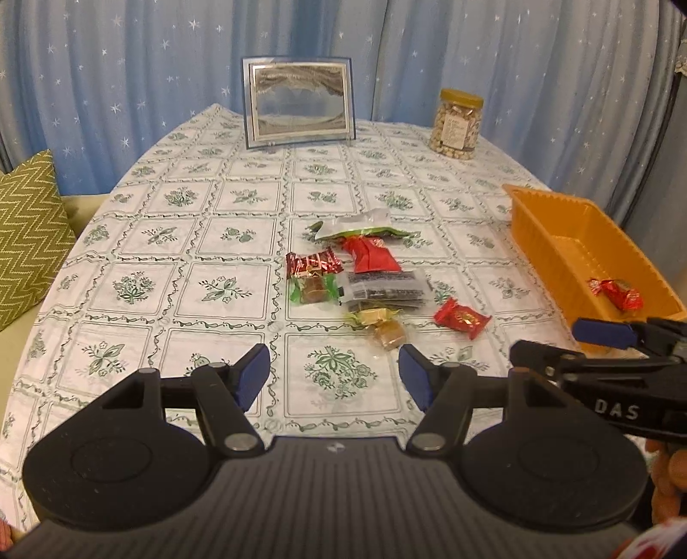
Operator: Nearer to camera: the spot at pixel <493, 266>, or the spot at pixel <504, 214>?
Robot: the spot at pixel <493, 266>
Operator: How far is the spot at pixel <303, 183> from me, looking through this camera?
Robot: 18.0 inches
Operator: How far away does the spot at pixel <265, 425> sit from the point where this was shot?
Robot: 7.9 inches
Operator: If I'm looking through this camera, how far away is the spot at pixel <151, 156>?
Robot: 20.1 inches
